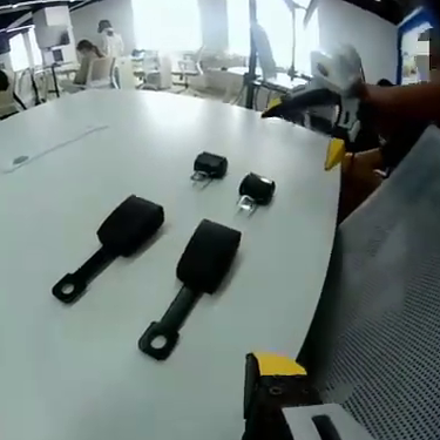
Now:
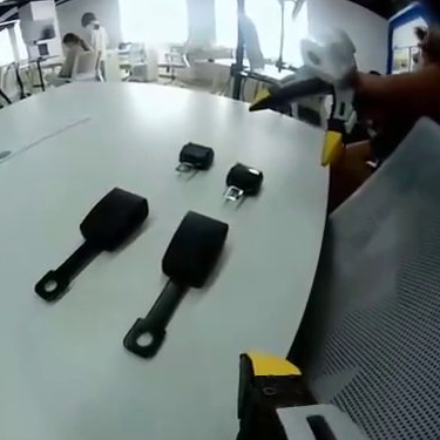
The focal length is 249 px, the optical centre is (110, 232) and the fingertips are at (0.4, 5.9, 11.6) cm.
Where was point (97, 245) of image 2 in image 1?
[114, 251]
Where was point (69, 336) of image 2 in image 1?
[85, 337]
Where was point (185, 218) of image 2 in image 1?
[200, 226]
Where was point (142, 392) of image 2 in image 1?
[155, 393]
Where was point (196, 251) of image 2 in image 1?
[210, 258]
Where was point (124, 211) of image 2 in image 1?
[140, 218]
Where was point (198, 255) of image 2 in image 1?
[212, 261]
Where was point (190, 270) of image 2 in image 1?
[204, 276]
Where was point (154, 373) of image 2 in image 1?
[167, 375]
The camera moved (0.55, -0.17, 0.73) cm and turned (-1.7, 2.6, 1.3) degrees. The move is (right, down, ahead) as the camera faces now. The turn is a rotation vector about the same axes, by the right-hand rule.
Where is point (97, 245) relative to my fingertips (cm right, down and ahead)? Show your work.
Same point in image 1: (114, 251)
Lens distortion: small
Corrected for the turn = (114, 251) rotated by (1.7, -2.6, -1.3) degrees = (103, 244)
Disparity in x = 103 - 97 = 6 px, too small to triangulate
Depth ≈ 26.3 cm
Right of the camera = (x - centre x) · depth / focal length = (97 - 110) · 26.3 / 249 = -1.4 cm
Down from the camera = (y - centre y) · depth / focal length = (245 - 232) · 26.3 / 249 = 1.4 cm
From the fingertips = (right, down, depth) - fingertips = (-1.4, 1.4, 26.3) - (0.4, 5.9, 11.6) = (-1.8, -4.5, 14.7) cm
If I closed now, would that point be between the fingertips? no
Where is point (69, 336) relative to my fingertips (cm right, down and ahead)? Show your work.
Same point in image 1: (85, 337)
Lens distortion: small
Corrected for the turn = (85, 337) rotated by (1.7, -2.6, -1.3) degrees = (76, 330)
Disparity in x = 76 - 69 = 7 px, too small to triangulate
Depth ≈ 19.8 cm
Right of the camera ≈ -3.5 cm
Down from the camera ≈ 8.9 cm
From the fingertips = (right, down, depth) - fingertips = (-3.5, 8.9, 19.8) - (0.4, 5.9, 11.6) = (-3.9, 3.0, 8.2) cm
If I closed now, would that point be between the fingertips? no
